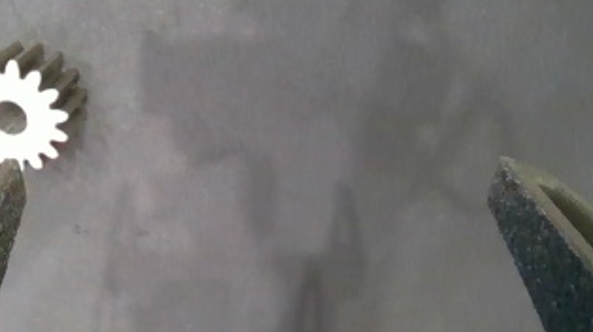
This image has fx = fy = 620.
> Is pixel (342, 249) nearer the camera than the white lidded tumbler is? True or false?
Can't see any white lidded tumbler.
> In terms of distance to the camera, which is greater: pixel (40, 289) or pixel (456, 68)?
Pixel (40, 289).
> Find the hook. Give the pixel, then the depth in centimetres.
Hook not found.
> Can the camera see the larger gear right now? True or false?
True.
